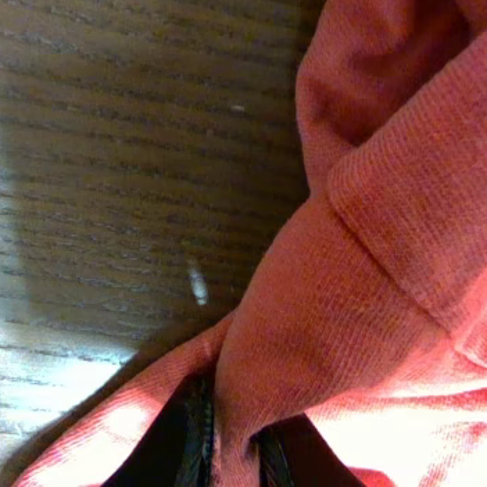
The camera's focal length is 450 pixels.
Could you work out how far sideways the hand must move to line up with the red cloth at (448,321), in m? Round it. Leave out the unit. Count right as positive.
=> +0.04
